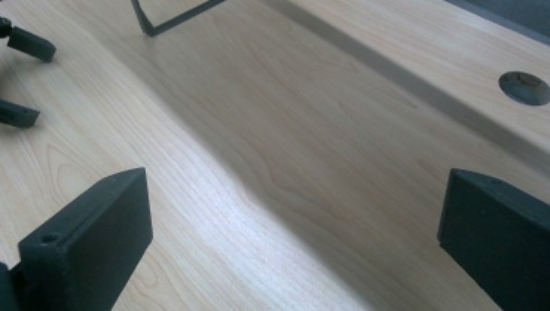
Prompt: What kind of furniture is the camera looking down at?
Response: a table or desk

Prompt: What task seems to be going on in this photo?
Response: No clear task can be seen, as the gripper is open with nothing between its fingers.

Prompt: In this image, which is closer: point [167, 189] or the spot at [195, 11]? Reply in plain English.
Response: It's point [167, 189].

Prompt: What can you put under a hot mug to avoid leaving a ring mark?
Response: a coaster

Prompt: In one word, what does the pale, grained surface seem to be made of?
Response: wood

Prompt: How far into the scene is point [177, 43], counting from the camera? Give it in meters. A rough figure will do. Reply in plain English.
Response: It's 0.36 m away.

